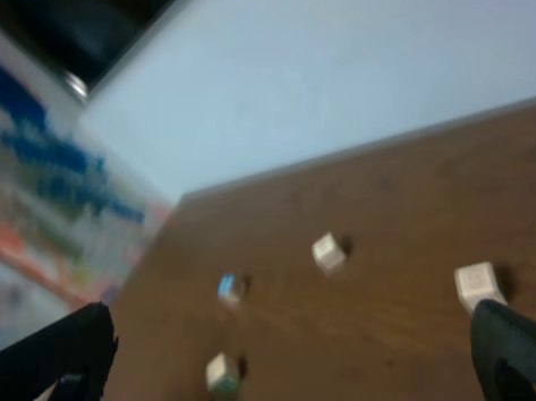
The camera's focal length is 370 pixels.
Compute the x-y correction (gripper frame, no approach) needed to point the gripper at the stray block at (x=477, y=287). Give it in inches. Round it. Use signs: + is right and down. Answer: 7, 5
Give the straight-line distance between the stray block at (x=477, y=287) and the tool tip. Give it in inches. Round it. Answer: 11
